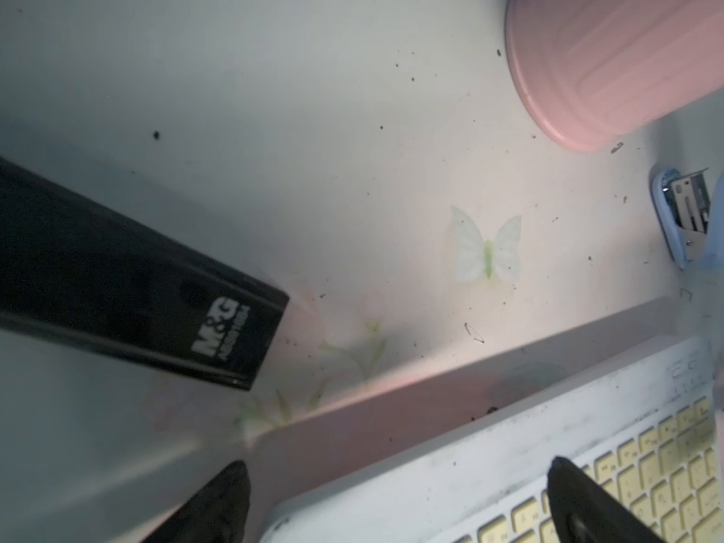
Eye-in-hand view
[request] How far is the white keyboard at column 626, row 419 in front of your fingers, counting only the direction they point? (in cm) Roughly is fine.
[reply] About 4 cm.
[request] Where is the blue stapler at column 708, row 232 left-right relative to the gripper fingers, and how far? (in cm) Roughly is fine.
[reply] About 18 cm to the right.
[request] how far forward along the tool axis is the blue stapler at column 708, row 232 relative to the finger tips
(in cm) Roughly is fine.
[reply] The blue stapler at column 708, row 232: 11 cm.
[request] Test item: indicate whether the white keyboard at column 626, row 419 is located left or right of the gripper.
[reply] Right, as far as I can tell.
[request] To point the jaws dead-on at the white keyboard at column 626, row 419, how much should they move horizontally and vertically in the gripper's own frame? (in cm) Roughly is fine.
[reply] It's 11 cm to the right and 3 cm down in the gripper's frame.
